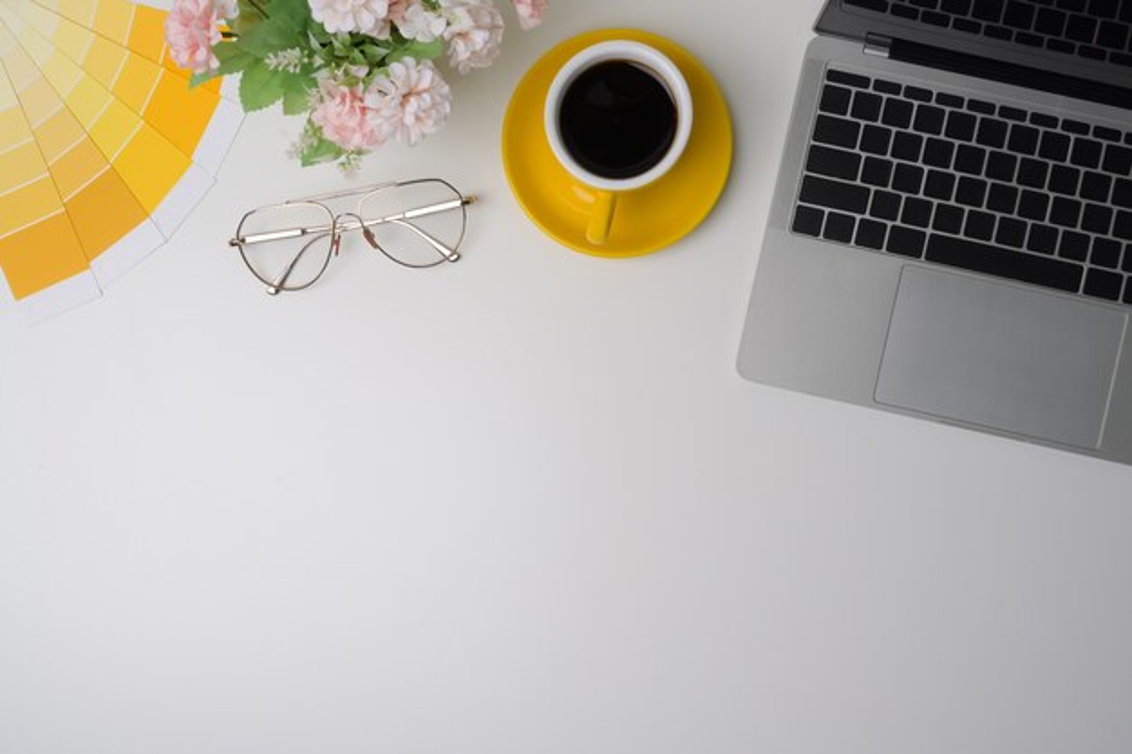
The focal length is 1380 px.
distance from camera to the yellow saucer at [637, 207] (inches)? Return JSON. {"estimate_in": 31.9}
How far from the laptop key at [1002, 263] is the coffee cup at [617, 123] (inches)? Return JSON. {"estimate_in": 9.4}
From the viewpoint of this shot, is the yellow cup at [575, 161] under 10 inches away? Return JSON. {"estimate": false}
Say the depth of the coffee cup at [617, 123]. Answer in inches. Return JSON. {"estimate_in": 30.7}
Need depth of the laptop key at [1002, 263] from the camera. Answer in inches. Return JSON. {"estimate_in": 31.5}
